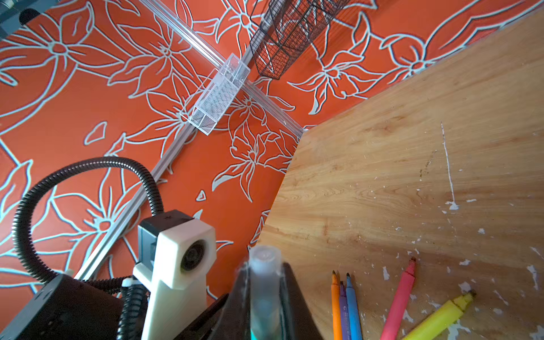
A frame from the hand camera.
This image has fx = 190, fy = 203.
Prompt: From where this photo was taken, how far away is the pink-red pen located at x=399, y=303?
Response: 26.5 cm

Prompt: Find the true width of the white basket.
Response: 10.2 cm

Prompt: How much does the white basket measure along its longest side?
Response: 28.1 cm

